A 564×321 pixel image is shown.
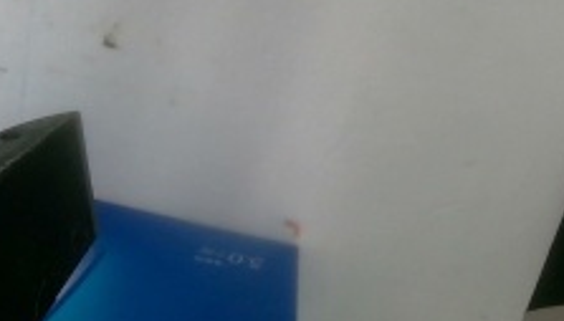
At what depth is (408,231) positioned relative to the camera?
30.7cm

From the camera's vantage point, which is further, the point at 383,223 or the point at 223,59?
the point at 383,223

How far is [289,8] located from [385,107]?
0.071 meters

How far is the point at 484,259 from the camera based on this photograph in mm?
312

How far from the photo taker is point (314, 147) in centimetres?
29.2

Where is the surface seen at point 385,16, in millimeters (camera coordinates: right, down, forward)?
(52, -72, 268)

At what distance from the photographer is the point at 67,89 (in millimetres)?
285

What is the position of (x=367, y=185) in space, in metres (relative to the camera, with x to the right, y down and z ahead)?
(0.047, 0.013, 0.298)

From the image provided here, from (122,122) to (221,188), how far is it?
2.45 inches

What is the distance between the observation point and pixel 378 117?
285 millimetres

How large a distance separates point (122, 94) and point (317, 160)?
107mm

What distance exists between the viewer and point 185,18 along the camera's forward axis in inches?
10.66

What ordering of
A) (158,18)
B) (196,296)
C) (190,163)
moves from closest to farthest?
(196,296)
(158,18)
(190,163)

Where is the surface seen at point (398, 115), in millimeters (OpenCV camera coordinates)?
(61, -24, 285)

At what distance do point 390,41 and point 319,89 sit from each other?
4.3cm

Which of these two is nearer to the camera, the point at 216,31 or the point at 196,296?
the point at 196,296

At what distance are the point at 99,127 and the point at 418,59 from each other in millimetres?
169

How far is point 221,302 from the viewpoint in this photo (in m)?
0.246

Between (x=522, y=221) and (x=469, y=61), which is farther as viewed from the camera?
(x=522, y=221)

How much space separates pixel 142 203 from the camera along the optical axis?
30.4 cm

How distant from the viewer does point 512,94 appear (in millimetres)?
280

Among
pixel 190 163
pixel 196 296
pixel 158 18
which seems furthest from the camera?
pixel 190 163

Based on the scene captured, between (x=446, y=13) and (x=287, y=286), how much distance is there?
0.510 feet
